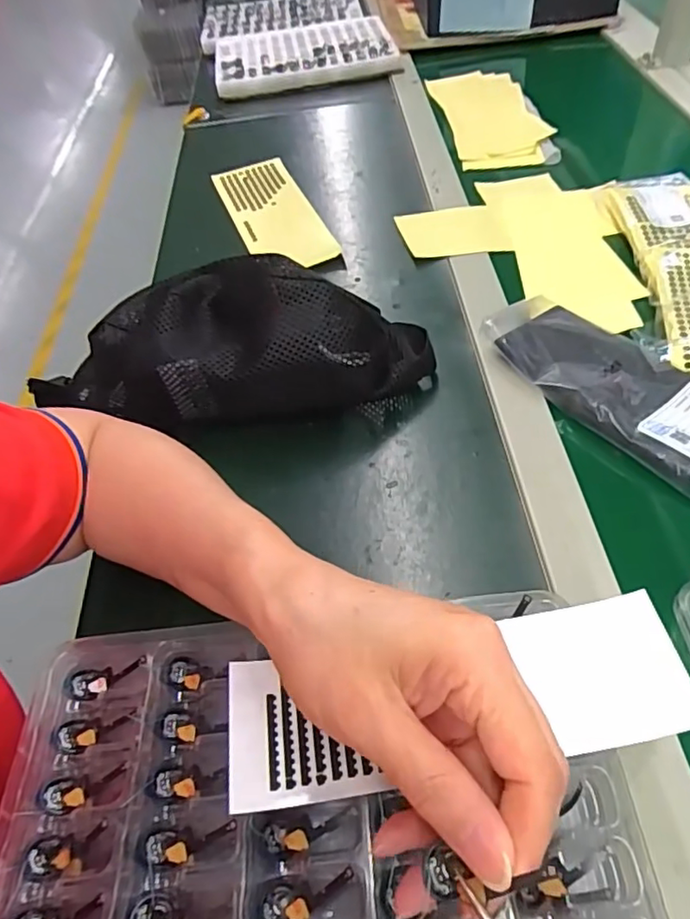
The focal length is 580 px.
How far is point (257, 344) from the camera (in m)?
0.404
